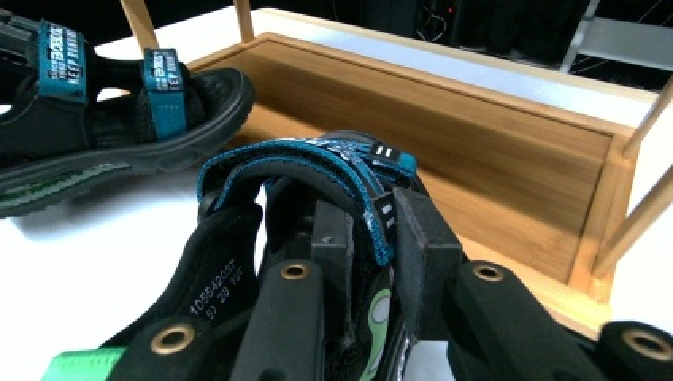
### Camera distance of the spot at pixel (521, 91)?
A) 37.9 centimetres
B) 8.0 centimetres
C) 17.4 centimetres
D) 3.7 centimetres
A) 37.9 centimetres

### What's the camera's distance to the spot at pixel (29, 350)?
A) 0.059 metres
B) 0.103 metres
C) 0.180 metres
C) 0.180 metres

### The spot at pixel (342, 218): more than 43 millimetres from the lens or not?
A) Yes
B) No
A) Yes

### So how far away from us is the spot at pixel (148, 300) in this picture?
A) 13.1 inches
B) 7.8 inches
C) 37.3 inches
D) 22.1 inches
B) 7.8 inches

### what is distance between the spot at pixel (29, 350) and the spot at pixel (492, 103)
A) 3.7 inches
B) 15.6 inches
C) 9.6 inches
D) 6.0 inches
B) 15.6 inches

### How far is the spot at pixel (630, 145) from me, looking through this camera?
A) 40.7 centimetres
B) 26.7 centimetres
B) 26.7 centimetres

